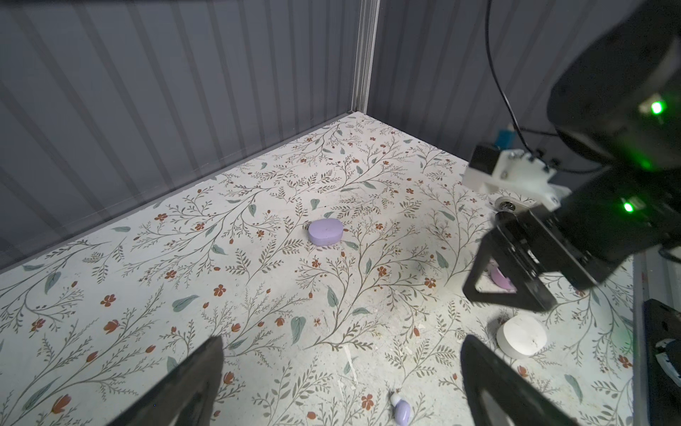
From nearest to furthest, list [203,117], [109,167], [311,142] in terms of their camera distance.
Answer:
[109,167], [203,117], [311,142]

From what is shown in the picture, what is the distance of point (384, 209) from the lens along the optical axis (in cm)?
47.9

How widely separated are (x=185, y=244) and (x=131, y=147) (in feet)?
0.623

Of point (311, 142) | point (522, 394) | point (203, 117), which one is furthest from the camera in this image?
point (311, 142)

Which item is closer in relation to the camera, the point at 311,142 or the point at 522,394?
the point at 522,394

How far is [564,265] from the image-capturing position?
0.180 metres

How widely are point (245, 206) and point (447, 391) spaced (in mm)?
414

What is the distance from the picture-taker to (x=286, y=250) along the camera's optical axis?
1.305 ft

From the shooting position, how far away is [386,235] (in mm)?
433

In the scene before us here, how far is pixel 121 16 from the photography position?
0.335 meters

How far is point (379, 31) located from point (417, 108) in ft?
0.736

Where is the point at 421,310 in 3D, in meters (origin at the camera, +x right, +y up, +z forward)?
(0.117, -0.132, 0.343)

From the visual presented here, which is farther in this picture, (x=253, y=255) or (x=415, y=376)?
(x=253, y=255)

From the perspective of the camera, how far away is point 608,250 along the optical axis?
0.177 m

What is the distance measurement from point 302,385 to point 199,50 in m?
0.519

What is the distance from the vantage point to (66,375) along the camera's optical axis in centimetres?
26.7

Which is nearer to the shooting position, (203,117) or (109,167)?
(109,167)

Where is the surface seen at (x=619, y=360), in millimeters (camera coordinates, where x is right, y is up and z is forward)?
(368, -183, 314)

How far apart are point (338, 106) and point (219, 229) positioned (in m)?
0.534

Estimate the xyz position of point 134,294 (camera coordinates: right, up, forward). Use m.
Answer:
(-0.288, -0.107, 0.333)

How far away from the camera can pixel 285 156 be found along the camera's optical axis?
22.83 inches

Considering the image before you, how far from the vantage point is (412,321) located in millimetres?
332

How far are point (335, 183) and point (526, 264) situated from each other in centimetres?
38.2
